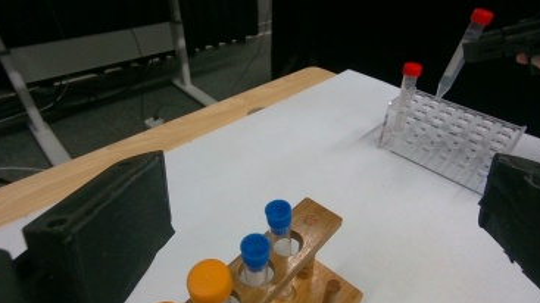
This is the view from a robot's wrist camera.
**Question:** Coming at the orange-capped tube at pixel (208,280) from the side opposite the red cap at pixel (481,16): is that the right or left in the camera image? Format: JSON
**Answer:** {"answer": "left"}

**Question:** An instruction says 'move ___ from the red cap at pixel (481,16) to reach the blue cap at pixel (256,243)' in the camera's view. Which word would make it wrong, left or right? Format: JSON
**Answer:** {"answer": "right"}

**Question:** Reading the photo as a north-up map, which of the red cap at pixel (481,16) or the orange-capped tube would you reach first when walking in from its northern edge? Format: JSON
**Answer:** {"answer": "the red cap"}

